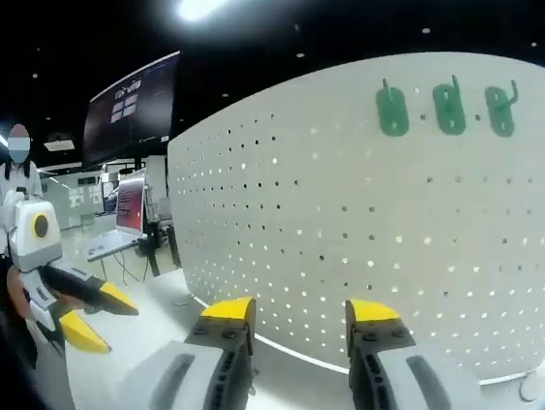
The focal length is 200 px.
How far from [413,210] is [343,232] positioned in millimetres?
69

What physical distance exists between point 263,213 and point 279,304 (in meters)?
0.124

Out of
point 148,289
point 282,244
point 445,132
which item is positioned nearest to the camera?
point 445,132

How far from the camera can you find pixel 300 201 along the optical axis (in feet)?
0.682

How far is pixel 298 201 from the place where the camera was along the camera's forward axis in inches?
8.27

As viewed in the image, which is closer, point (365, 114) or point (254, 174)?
point (365, 114)

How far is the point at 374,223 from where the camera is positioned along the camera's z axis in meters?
0.162

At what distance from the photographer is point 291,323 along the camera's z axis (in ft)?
0.796

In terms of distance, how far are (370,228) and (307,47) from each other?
2697mm

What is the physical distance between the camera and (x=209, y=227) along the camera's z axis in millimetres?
329

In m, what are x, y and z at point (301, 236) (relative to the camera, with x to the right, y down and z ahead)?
(0.030, 0.034, 0.213)

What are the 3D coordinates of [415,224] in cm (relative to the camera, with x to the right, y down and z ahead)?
(11.6, 1.6, 13.8)

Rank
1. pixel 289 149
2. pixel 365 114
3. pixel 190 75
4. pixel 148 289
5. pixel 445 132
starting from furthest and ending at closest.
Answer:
pixel 190 75 → pixel 148 289 → pixel 289 149 → pixel 365 114 → pixel 445 132

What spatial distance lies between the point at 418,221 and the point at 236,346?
15.7cm

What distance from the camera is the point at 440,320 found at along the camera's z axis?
0.399 feet

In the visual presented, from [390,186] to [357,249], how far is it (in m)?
0.065

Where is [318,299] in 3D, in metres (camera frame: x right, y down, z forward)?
(0.050, 0.108, 0.210)

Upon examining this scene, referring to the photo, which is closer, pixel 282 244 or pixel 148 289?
pixel 282 244

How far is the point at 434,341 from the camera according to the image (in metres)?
0.124

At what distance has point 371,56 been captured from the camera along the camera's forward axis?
187.8 cm

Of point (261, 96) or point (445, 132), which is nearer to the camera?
point (445, 132)

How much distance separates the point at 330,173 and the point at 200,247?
28.2 cm

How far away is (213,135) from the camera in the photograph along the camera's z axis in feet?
0.959
